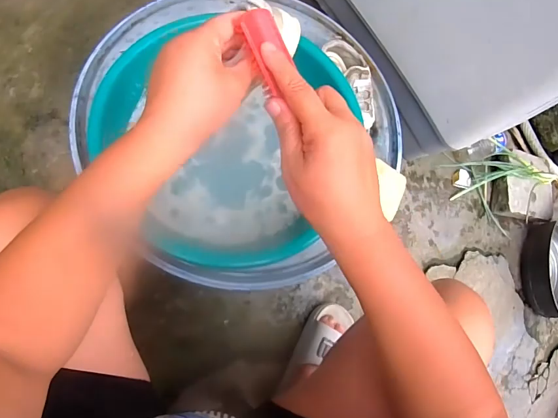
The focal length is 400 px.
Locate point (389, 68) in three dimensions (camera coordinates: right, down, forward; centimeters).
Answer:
(25.9, -31.9, 85.8)

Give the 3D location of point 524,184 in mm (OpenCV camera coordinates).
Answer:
(705, -83, 988)

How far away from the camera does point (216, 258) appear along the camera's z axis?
0.544 m

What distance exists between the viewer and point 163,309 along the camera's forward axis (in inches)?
28.89

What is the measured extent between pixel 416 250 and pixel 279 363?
41.9cm

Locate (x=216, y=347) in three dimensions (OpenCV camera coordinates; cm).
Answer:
(-11.7, 26.9, 74.1)

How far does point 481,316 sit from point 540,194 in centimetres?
83.0

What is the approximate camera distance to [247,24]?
30.3 cm

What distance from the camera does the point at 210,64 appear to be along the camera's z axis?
0.285 metres

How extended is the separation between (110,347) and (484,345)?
15.63 inches

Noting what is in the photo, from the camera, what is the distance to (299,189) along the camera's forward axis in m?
0.312

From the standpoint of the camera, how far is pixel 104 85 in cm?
45.7

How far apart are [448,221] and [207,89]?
0.844 m

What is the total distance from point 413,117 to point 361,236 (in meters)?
0.673

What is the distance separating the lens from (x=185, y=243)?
20.80 inches

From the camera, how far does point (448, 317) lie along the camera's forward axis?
1.044 ft

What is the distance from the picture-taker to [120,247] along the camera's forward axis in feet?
0.920
